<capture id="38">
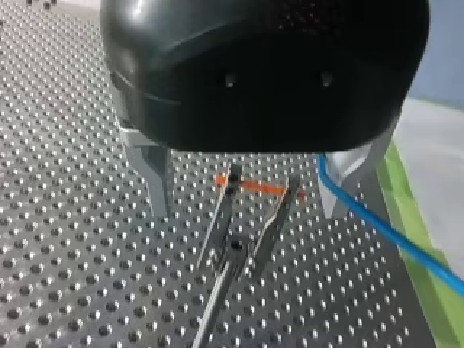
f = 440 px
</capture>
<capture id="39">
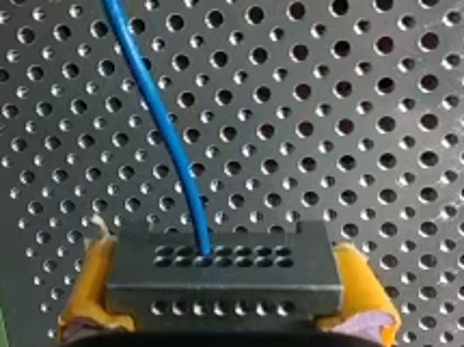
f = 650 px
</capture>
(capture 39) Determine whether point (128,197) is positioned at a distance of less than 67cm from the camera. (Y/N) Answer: Y.
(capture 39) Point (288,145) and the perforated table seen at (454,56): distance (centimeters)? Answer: 9.1
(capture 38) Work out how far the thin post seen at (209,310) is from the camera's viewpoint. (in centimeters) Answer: 23.8
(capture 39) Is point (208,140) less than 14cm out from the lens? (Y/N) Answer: N.
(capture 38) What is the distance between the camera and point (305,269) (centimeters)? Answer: 38.5
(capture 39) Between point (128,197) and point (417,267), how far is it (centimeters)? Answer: 16.5
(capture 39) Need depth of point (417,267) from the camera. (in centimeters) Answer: 35.9
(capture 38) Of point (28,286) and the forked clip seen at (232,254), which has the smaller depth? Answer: forked clip seen at (232,254)
